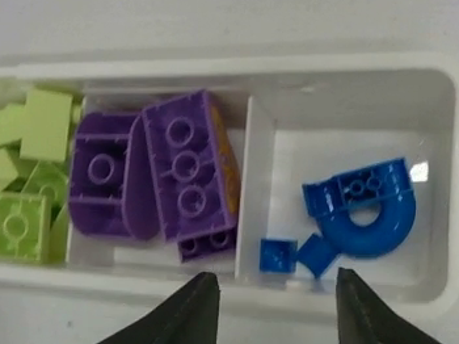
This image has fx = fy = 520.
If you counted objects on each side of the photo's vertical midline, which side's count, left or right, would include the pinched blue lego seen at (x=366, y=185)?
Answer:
right
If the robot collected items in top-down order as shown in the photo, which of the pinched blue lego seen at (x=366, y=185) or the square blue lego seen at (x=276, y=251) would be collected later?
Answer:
the square blue lego
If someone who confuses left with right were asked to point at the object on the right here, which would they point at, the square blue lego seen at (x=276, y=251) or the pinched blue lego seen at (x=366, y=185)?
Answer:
the square blue lego
